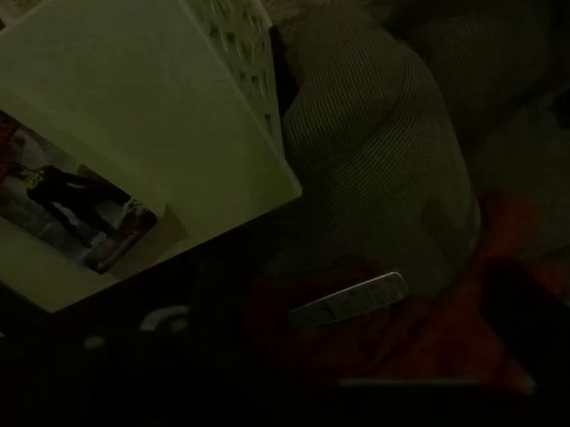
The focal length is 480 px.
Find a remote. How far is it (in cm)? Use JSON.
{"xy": [349, 301], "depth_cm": 61.9}
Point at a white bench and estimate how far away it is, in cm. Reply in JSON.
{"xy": [152, 91], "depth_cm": 41.5}
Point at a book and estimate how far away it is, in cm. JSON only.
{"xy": [54, 187], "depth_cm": 43.4}
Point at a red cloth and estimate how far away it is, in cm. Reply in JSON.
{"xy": [459, 339], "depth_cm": 66.4}
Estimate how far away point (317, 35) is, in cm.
72.4
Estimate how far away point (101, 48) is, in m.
0.393
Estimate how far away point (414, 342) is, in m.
0.643
